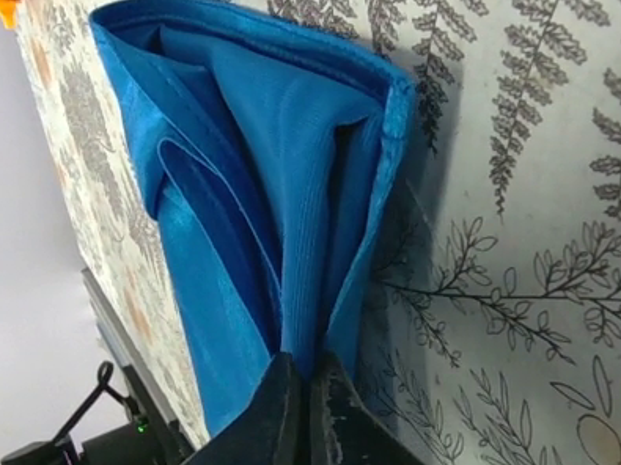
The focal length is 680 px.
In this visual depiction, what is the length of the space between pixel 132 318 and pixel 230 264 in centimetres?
39.5

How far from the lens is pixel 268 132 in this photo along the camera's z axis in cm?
14.6

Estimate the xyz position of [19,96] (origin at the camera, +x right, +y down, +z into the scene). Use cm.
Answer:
(-30.2, -14.0, 71.6)

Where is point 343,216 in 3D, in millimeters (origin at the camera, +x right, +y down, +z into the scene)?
(7, -3, 136)

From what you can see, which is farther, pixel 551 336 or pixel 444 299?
pixel 444 299

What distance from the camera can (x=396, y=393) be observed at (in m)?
0.162

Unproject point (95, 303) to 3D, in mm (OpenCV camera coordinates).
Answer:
(-249, 84, 783)

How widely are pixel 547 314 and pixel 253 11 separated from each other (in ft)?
0.328

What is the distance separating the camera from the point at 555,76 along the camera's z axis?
0.092 m

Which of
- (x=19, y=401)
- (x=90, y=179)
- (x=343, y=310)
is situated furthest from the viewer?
(x=19, y=401)

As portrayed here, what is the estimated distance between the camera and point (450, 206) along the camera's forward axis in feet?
0.399

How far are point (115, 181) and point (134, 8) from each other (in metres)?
0.233

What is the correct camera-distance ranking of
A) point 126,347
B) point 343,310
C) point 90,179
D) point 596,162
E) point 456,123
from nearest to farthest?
1. point 596,162
2. point 456,123
3. point 343,310
4. point 90,179
5. point 126,347

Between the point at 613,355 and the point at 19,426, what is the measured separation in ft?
2.883

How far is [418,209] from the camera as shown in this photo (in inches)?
5.14

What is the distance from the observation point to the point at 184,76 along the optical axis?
17.0 centimetres

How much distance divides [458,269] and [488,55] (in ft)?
0.131

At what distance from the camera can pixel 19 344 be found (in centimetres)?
80.8

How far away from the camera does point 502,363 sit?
4.77 inches

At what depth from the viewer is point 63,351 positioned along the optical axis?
0.838 meters

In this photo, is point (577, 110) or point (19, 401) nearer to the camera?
point (577, 110)

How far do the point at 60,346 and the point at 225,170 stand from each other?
0.752 m
